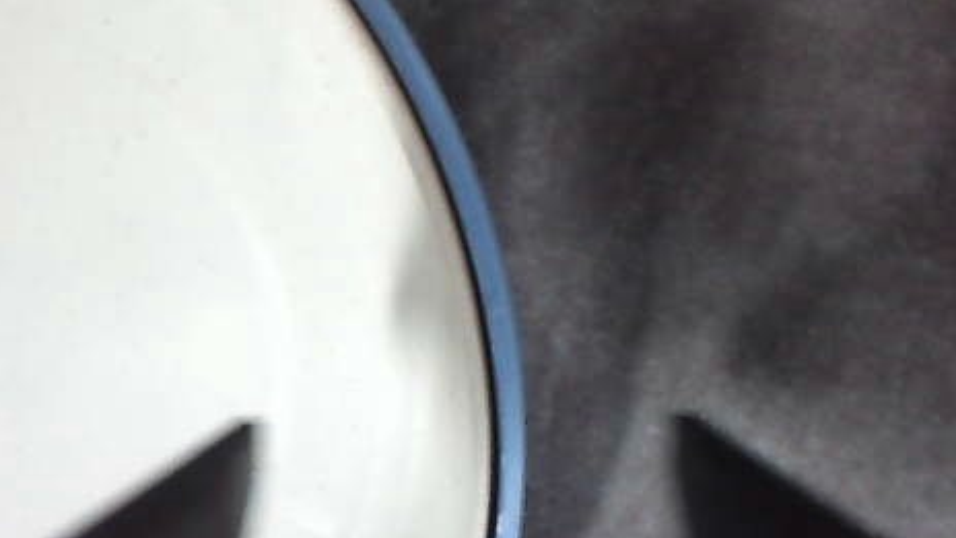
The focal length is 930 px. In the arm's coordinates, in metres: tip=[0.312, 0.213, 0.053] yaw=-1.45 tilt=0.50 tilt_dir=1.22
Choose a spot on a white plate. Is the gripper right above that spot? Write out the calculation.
White plate: pixel (122, 207)
Spot straight below the gripper: (494, 426)
Offset right in the image ≈ -0.066 m
Offset up in the image ≈ 0.026 m
Image right, in the arm's axes = (cos(yaw), sin(yaw)) = (cos(-1.45), sin(-1.45)) = (0.121, -0.993)
Image up, in the arm's axes = (-sin(yaw), cos(yaw)) = (0.993, 0.121)
Move = offset right · image right + offset up · image up = -0.066 · (0.121, -0.993) + 0.026 · (0.993, 0.121) = (0.018, 0.069) m
New position = tip + move = (0.312, 0.213) + (0.018, 0.069) = (0.330, 0.282) m
Distance to move = √(0.018² + 0.069²) = 0.071 m
Lined up (within 0.02 m)? 0.071 ≥ 0.02, so no
